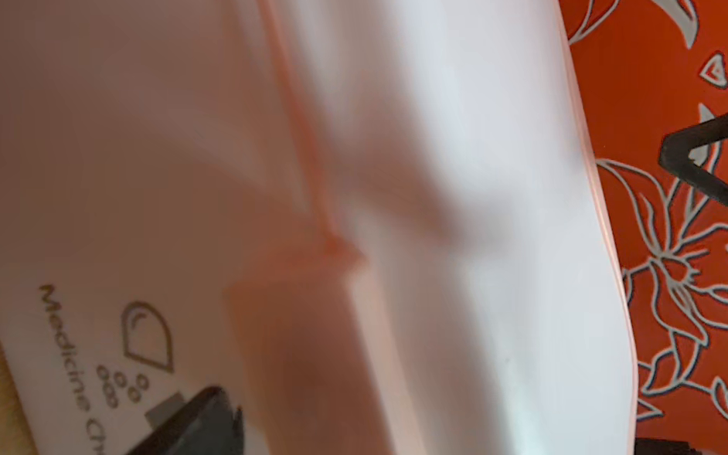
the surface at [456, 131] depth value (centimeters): 10.6
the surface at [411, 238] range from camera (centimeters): 10.7
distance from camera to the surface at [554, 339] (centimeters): 14.0
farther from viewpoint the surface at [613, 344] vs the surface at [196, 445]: surface at [613, 344]
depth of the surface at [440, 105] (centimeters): 10.3
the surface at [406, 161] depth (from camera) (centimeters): 10.3
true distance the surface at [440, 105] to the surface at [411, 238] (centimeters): 2.6
